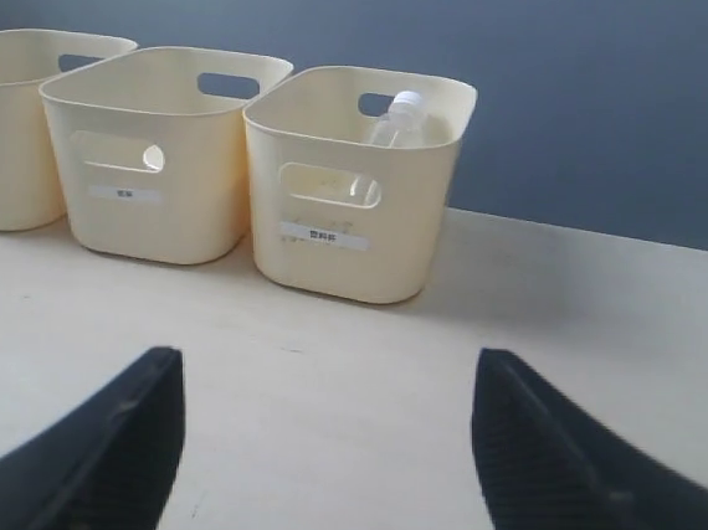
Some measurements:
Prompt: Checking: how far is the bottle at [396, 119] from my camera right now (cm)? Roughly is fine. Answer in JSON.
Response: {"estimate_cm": 62}

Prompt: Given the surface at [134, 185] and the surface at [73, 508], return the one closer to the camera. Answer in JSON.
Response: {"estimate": "surface at [73, 508]"}

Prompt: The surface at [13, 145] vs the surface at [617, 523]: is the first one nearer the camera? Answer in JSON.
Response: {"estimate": false}

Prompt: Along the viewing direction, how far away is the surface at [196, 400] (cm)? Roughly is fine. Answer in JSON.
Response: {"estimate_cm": 40}

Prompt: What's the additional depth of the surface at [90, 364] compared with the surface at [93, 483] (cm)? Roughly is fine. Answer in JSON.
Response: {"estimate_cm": 34}

